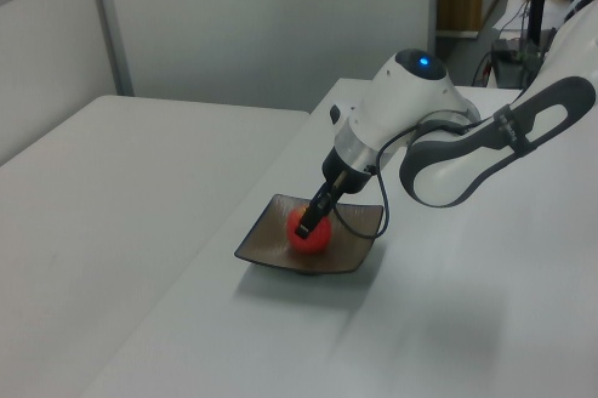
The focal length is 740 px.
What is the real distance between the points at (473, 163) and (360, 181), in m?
0.215
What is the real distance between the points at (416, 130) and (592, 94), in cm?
23.3
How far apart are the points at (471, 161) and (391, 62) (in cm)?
17.6
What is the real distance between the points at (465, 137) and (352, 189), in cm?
22.9
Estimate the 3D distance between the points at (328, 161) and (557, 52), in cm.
36.4
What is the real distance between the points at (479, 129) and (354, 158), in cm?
20.2
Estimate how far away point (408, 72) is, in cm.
96.8
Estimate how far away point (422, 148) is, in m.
0.967
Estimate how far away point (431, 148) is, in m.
0.956
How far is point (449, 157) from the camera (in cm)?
94.7
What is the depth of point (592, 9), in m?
0.880
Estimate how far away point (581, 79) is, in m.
0.874
